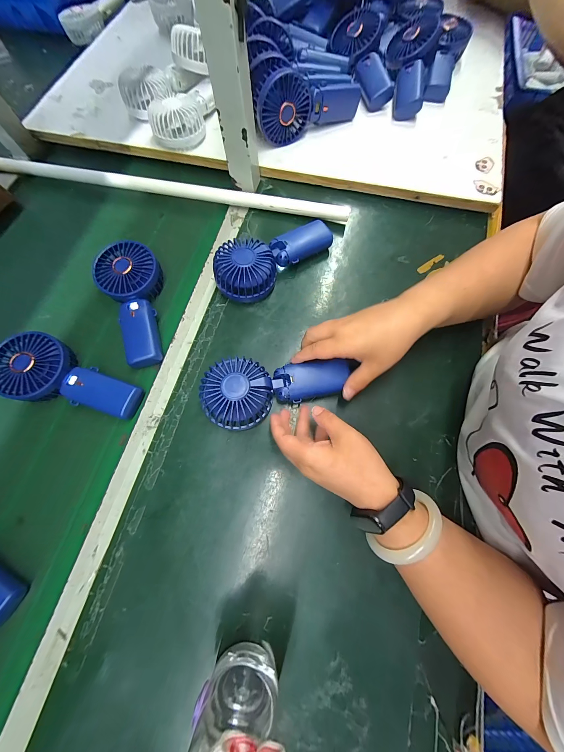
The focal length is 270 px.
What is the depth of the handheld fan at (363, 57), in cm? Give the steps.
Endpoints: (357, 6), (372, 112)
True size ≈ 19.5 cm
Size in the image = sqrt((372 - 357)^2 + (112 - 6)^2) = 107 px
Distance from the camera = focal length * true size / size in the image = 270 * 19.5 / 107 = 49.2 cm
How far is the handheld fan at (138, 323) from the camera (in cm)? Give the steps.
Endpoints: (113, 243), (161, 362)
True size ≈ 18.2 cm
Size in the image = sqrt((161 - 113)^2 + (362 - 243)^2) = 128 px
Distance from the camera = focal length * true size / size in the image = 270 * 18.2 / 128 = 38.4 cm
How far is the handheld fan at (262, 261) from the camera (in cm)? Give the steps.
Endpoints: (213, 271), (332, 242)
True size ≈ 18.0 cm
Size in the image = sqrt((332 - 213)^2 + (271 - 242)^2) = 122 px
Distance from the camera = focal length * true size / size in the image = 270 * 18.0 / 122 = 39.8 cm
